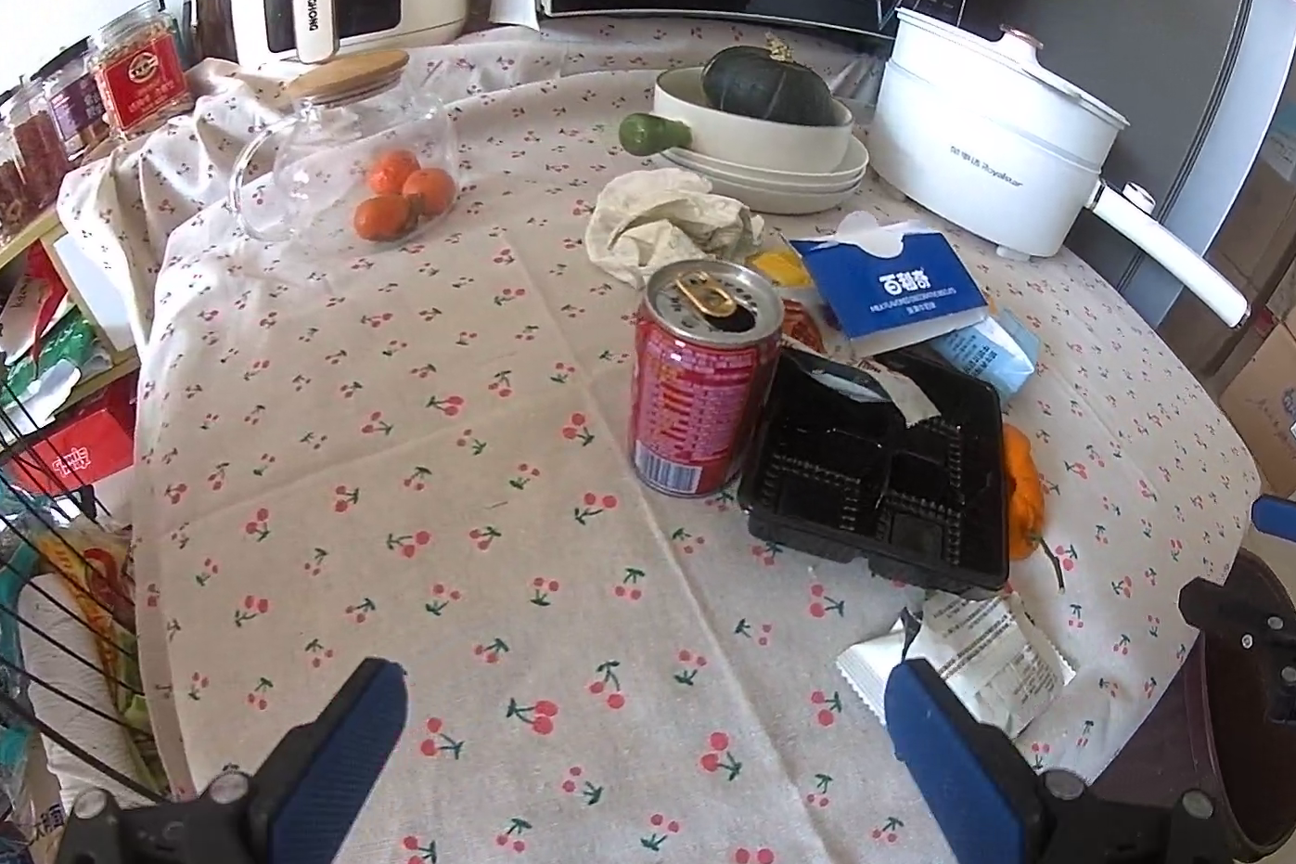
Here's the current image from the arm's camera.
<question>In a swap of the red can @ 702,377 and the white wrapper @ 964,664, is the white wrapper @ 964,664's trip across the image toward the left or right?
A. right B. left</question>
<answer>B</answer>
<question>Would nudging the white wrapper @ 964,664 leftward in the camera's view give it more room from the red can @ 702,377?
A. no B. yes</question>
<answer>A</answer>
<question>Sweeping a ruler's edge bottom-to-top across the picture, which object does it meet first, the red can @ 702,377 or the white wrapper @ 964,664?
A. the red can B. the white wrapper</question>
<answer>B</answer>
